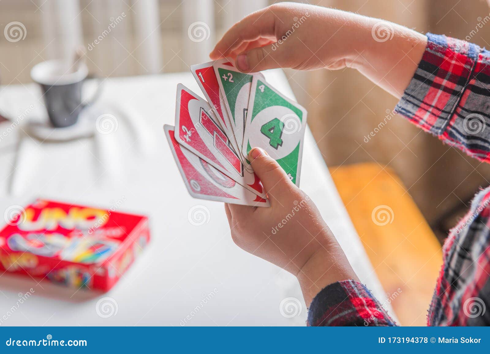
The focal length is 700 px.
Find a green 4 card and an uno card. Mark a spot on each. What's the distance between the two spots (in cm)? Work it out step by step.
Green 4 card: at (275, 127), depth: about 61.7 cm
Uno card: at (209, 139), depth: about 55.1 cm
Difference across the image: about 5.6 cm
Depth difference = 61.7 - 55.1 = 6.6 cm
Distance = sqrt(difference across the image^2 + depth difference^2) = sqrt(5.6^2 + 6.6^2) = 8.7 cm
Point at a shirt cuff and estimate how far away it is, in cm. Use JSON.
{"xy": [438, 83], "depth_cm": 59.3}
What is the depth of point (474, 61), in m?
0.577
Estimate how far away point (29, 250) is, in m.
0.601
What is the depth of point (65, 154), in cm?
76.6
